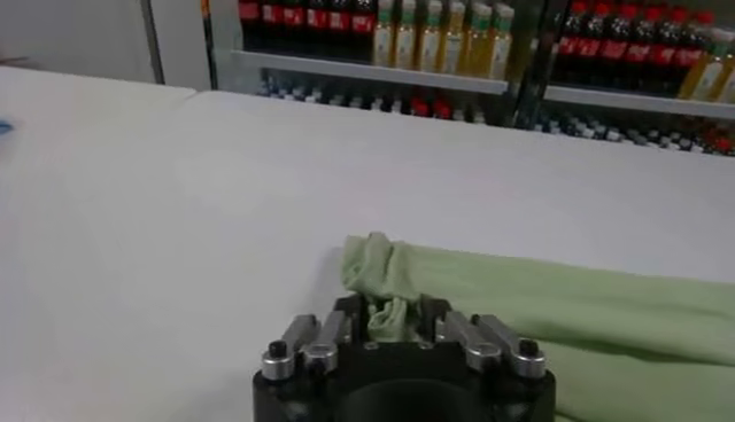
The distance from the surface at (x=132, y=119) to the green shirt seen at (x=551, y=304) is 50.7 cm.
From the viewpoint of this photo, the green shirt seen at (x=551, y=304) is 25.9 cm away.
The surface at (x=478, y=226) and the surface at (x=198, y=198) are 25.9 cm apart.
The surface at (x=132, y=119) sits 47.0 cm from the camera.
